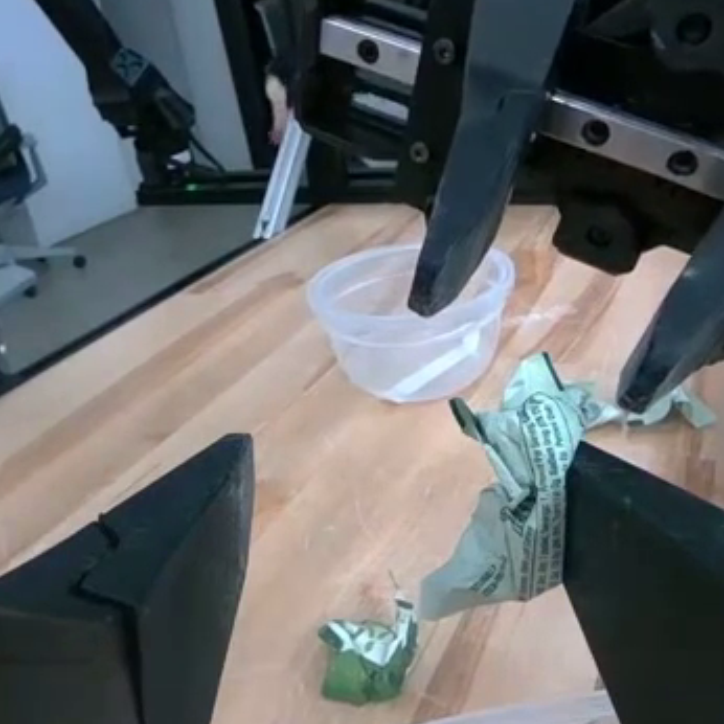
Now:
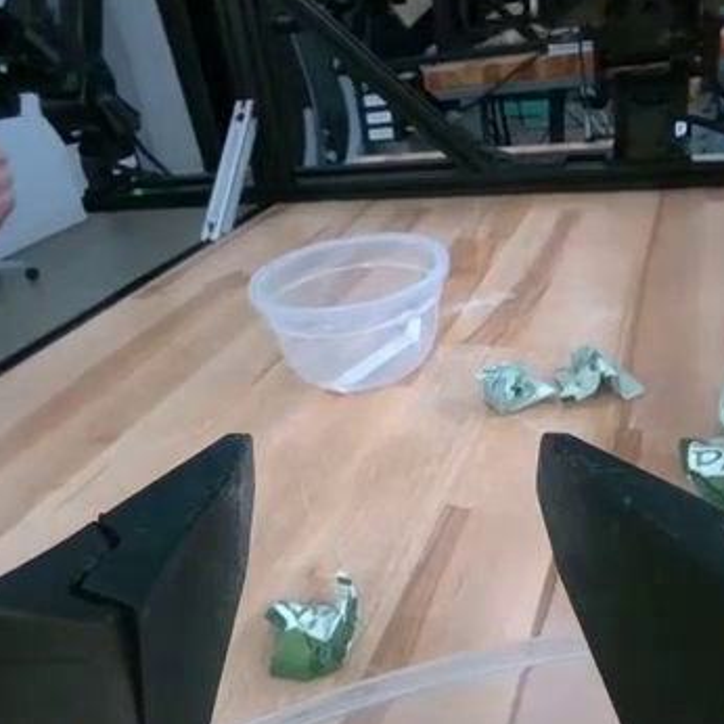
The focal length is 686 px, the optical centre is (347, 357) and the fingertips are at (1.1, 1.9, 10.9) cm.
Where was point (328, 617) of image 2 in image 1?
[384, 640]
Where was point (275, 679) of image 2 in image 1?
[326, 701]
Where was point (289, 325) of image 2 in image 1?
[345, 330]
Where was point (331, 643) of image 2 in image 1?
[388, 668]
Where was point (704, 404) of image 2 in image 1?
out of view
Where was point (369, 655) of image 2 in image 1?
[425, 682]
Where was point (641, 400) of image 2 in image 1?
[713, 429]
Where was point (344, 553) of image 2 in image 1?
[399, 572]
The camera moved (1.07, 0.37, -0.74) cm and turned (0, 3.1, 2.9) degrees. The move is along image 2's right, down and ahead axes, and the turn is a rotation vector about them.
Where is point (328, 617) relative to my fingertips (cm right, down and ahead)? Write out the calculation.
Same point in image 1: (384, 640)
Lens distortion: small
Corrected for the turn = (384, 640) rotated by (0, -3.1, -2.9) degrees = (361, 638)
Shift in x = 361 − 328 = 33 px
Pixels from centre = 361 − 347 = 14 px
Depth = (focal length × move right − pixels from centre × move ahead) ÷ shift = (686 × 1.07 − 14 × (-0.74)) ÷ 33 = (734.02 − (-10.36)) ÷ 33 = 744.38 ÷ 33 = 22.6 cm
Right of the camera = (x − centre x) × depth ÷ focal length = (328 − 347) × 22.6 ÷ 686 = -0.6 cm
Down from the camera = (y − centre y) × depth ÷ focal length = (617 − 357) × 22.6 ÷ 686 = 8.6 cm
From the fingertips = (right, down, depth) − fingertips = (-0.6, 8.6, 22.6) − (1.1, 1.9, 10.9) = (-1.7, 6.7, 11.7) cm
Between the fingers? no
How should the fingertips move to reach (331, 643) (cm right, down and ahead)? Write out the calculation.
Same point in image 1: (388, 668)
Lens distortion: small
Corrected for the turn = (388, 668) rotated by (0, -3.1, -2.9) degrees = (366, 666)
Shift in x = 366 − 331 = 35 px
Pixels from centre = 366 − 347 = 19 px
Depth = (focal length × move right − pixels from centre × move ahead) ÷ shift = (686 × 1.07 − 19 × (-0.74)) ÷ 35 = (734.02 − (-14.06)) ÷ 35 = 748.08 ÷ 35 = 21.4 cm
Right of the camera = (x − centre x) × depth ÷ focal length = (331 − 347) × 21.4 ÷ 686 = -0.5 cm
Down from the camera = (y − centre y) × depth ÷ focal length = (643 − 357) × 21.4 ÷ 686 = 8.9 cm
From the fingertips = (right, down, depth) − fingertips = (-0.5, 8.9, 21.4) − (1.1, 1.9, 10.9) = (-1.6, 7.0, 10.5) cm
Between the fingers? no
